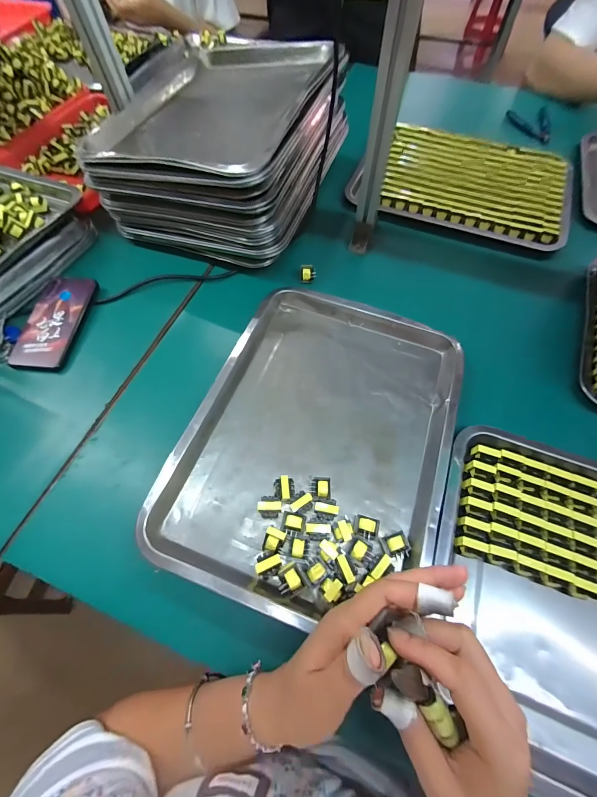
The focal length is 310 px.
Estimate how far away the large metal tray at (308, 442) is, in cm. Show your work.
Edges: (385, 312), (254, 610)
True size across the line of sight ≈ 38.2 cm
Apparent size = sqrt((385 - 254)^2 + (610 - 312)^2) = 326 px
Distance from the camera = focal length * true size / apparent size = 310 * 38.2 / 326 = 36.3 cm
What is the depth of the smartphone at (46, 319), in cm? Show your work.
Edges: (73, 278), (31, 370)
True size across the line of sight ≈ 14.2 cm
Apparent size = sqrt((73 - 31)^2 + (370 - 278)^2) = 101 px
Distance from the camera = focal length * true size / apparent size = 310 * 14.2 / 101 = 43.6 cm
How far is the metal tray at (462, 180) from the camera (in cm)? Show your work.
Edges: (386, 165), (571, 207)
True size across the line of sight ≈ 35.9 cm
Apparent size = sqrt((571 - 386)^2 + (207 - 165)^2) = 190 px
Distance from the camera = focal length * true size / apparent size = 310 * 35.9 / 190 = 58.6 cm
